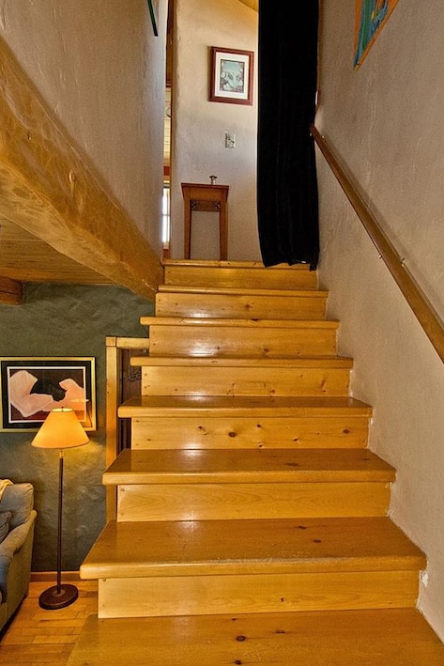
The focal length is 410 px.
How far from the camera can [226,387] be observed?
1.83m

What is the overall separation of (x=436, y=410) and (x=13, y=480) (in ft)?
11.9

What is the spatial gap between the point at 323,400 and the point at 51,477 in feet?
9.38

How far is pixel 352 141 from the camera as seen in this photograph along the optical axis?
2051 millimetres

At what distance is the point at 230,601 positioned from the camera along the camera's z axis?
1119 mm

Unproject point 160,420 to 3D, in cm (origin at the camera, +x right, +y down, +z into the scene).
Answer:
(-23, 34, 158)

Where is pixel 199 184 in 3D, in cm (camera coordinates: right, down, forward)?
(-22, -150, 426)

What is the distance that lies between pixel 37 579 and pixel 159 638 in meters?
3.19

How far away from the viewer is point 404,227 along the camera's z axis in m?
1.40

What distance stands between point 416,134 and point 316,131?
4.54 ft

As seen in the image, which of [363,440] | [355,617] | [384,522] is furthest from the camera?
[363,440]

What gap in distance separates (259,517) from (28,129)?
124cm

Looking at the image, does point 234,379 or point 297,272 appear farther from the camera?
point 297,272

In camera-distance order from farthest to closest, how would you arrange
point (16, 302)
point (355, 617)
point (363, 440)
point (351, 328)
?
1. point (16, 302)
2. point (351, 328)
3. point (363, 440)
4. point (355, 617)

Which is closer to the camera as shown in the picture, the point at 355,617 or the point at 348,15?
the point at 355,617

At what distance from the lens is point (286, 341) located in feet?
6.82

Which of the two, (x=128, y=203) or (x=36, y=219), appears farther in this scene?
(x=128, y=203)

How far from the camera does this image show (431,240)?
1.20 m

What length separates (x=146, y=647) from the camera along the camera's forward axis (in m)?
1.01

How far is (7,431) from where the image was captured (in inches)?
142

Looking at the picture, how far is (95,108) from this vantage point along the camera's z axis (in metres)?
1.28

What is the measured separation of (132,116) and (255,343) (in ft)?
3.88

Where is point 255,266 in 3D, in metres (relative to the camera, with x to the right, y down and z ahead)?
(0.23, -0.43, 2.67)
